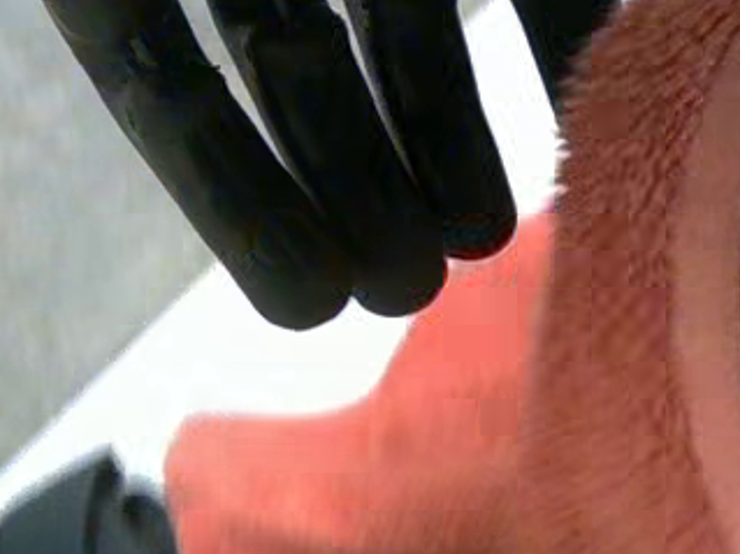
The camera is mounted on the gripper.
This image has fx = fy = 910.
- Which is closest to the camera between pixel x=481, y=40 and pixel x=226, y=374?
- Pixel x=226, y=374 is closer.
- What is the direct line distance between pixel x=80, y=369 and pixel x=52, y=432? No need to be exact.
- ~4cm
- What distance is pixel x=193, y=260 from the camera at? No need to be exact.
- 65cm or so.
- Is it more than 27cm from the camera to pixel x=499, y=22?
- yes
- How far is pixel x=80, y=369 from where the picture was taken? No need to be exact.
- Roughly 63cm from the viewpoint.
